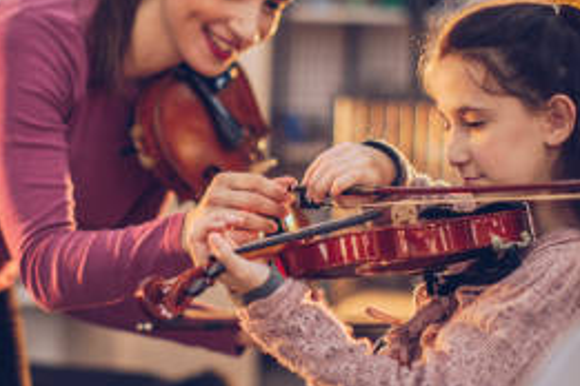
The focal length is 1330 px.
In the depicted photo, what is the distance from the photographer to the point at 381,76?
4.59 meters

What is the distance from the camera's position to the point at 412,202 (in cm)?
128

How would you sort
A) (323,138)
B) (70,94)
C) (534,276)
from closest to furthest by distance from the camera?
(534,276)
(70,94)
(323,138)

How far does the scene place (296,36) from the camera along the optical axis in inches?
178

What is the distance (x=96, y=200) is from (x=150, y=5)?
0.82ft

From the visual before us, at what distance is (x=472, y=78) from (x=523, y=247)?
17cm

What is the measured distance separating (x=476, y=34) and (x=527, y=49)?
0.05 m

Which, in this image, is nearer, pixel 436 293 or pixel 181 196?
pixel 436 293

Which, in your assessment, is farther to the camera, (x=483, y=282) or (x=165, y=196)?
(x=165, y=196)

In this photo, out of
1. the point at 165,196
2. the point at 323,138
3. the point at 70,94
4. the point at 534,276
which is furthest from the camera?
the point at 323,138

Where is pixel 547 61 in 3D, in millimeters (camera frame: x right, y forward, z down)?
(245, 1290, -126)

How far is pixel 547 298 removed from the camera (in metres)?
1.20

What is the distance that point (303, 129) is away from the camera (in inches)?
165

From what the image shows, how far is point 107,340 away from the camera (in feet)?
12.4

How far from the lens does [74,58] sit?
1.45m

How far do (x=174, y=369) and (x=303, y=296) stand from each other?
259cm

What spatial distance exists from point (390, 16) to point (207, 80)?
2.65 meters

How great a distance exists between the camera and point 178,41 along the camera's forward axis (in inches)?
60.3

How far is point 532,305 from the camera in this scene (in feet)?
3.90

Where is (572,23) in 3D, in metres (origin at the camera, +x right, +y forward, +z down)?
(0.28, 1.34, -0.17)

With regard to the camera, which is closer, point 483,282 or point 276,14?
point 483,282

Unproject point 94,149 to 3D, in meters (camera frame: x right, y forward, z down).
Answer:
(-0.23, 1.56, -0.05)

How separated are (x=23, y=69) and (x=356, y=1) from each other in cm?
298
